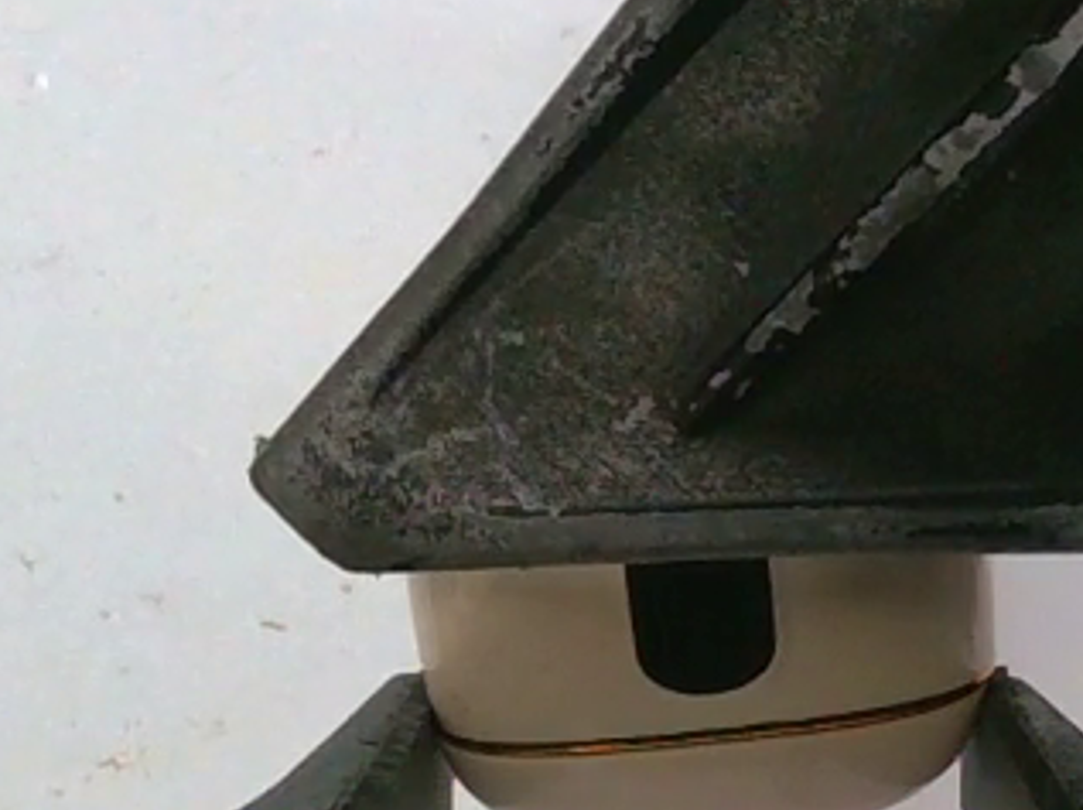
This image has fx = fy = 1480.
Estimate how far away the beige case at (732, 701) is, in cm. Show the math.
True size ≈ 4.8 cm
Opposite edges: (440, 712), (976, 692)
Apparent size = sqrt((976 - 440)^2 + (712 - 692)^2) = 536 px
Depth = focal length * true size / apparent size = 1480 * 4.8 / 536 = 13.3 cm
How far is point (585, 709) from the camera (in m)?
0.127
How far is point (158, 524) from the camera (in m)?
0.275
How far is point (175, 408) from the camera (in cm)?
27.4
